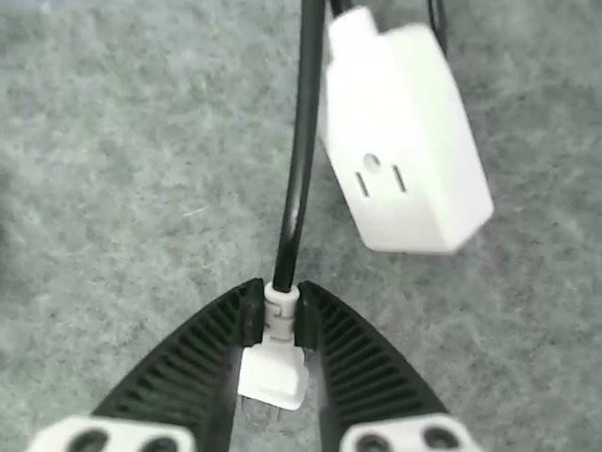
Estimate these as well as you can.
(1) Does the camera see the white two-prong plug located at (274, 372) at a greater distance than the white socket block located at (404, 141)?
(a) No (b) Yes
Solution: (b)
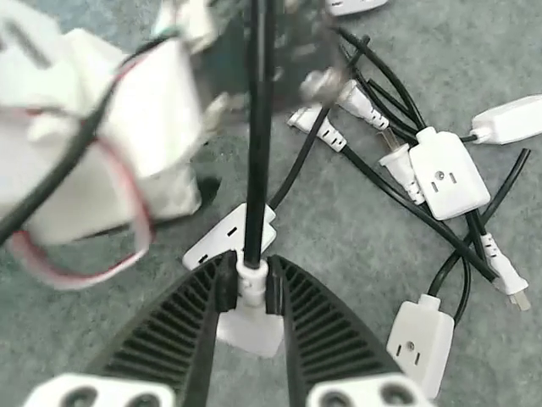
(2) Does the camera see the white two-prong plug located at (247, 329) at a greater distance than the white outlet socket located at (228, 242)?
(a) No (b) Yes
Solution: (a)
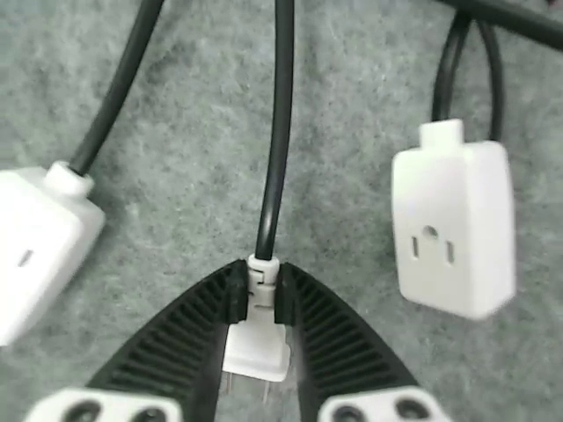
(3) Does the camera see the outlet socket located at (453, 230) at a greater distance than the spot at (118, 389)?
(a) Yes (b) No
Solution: (a)
